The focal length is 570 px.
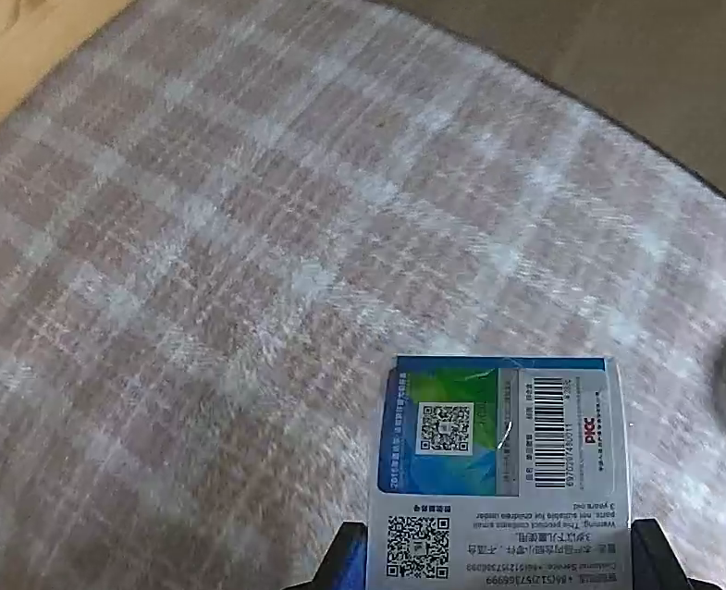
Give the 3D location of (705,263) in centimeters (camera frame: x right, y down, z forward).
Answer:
(13.8, -1.7, 20.3)

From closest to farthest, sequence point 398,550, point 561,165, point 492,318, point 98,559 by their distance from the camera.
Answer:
1. point 398,550
2. point 98,559
3. point 492,318
4. point 561,165

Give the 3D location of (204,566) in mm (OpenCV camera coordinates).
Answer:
(-52, 79, 155)

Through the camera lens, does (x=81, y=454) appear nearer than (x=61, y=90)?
Yes

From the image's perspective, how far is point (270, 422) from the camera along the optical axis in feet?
0.571

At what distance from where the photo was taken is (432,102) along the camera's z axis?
0.231 meters

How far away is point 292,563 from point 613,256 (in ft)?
0.519

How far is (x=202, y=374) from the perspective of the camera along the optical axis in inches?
7.07

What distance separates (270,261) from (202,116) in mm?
79

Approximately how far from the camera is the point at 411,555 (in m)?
0.105

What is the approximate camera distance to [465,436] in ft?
0.379

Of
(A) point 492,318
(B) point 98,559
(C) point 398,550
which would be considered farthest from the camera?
(A) point 492,318

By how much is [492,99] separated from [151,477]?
19.8 cm

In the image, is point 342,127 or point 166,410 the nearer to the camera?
point 166,410

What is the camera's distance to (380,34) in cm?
25.0

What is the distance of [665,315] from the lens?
0.192m

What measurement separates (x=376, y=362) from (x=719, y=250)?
0.151 meters

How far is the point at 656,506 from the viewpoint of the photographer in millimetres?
161

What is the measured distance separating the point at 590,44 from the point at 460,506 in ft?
0.662

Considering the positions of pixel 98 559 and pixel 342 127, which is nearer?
pixel 98 559

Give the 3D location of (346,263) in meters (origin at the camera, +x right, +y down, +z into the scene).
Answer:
(-0.006, -0.011, 0.197)

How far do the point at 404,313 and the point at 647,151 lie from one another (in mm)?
138

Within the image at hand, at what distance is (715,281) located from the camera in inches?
7.85
